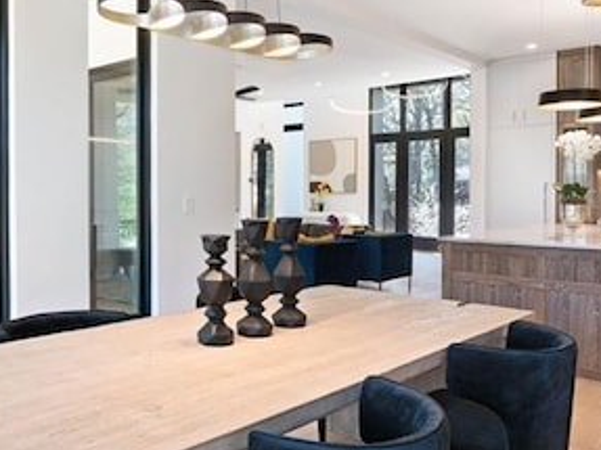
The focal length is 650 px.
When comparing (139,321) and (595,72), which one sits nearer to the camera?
(139,321)

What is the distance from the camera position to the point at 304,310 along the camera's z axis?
8.52ft

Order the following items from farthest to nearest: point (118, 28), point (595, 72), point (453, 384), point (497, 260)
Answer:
point (595, 72), point (497, 260), point (118, 28), point (453, 384)

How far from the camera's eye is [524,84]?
360 inches

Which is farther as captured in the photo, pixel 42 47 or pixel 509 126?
pixel 509 126

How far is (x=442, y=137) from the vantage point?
1132 centimetres

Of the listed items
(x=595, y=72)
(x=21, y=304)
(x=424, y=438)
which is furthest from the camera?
(x=595, y=72)

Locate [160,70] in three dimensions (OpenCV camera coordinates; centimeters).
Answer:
(-96, -105, 426)

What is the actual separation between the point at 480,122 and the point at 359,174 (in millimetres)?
3086

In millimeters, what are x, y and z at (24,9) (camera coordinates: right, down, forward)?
(-1552, -1217, 3389)

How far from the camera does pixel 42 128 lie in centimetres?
350

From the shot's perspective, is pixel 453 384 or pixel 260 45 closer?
pixel 453 384

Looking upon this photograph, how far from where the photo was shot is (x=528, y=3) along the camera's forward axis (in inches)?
259

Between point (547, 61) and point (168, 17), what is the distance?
25.3ft

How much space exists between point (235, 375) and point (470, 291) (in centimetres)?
373

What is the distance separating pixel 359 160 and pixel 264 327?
33.7 ft

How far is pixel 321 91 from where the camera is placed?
12.1m

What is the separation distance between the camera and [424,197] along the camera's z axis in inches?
458

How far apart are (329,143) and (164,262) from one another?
8584 millimetres

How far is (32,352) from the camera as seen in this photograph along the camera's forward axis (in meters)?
1.80

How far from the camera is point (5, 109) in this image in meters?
3.35

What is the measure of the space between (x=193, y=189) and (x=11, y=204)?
1448 millimetres

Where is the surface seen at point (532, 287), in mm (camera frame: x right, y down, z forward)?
(1557, 429, 4877)
